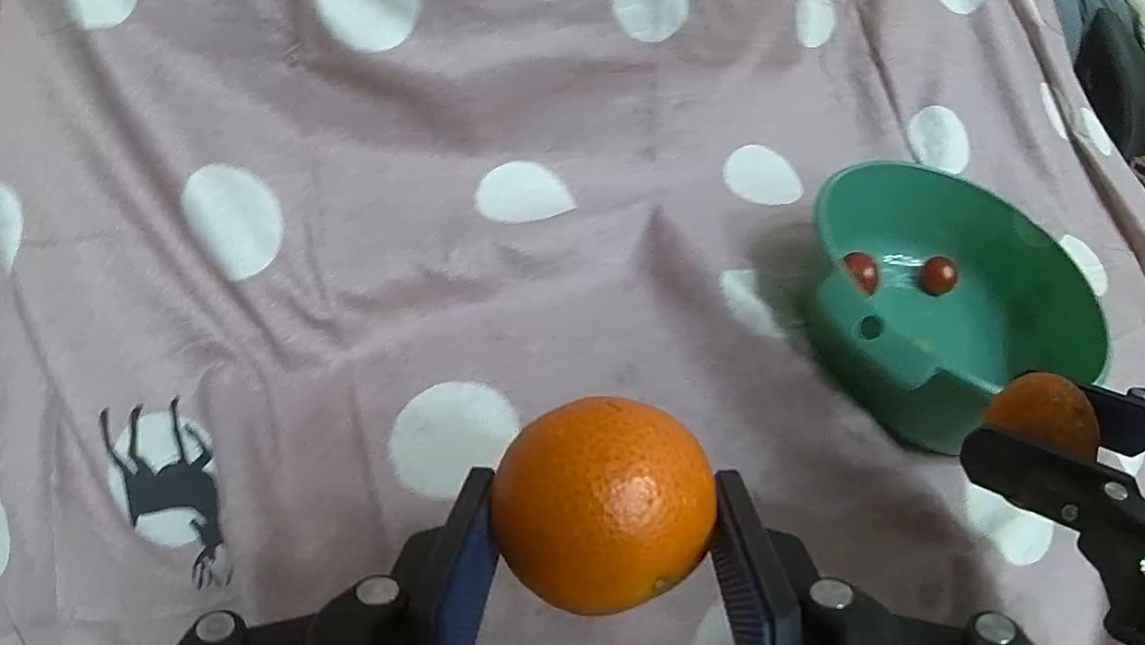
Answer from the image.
After trading the spots of the small red tomato at (868, 269) and the orange at (602, 490), which way would the small red tomato at (868, 269) have moved in the picture, right or left?

left

Listing the small red tomato at (868, 269) and the orange at (602, 490) by position from left to right, someone accidentally reversed the order. Which ended up first, the orange at (602, 490) or the small red tomato at (868, 269)?

the small red tomato

Turn the image a quarter turn anticlockwise: which of the small red tomato at (868, 269) or the orange at (602, 490) is then nearer the right-hand edge?

the orange

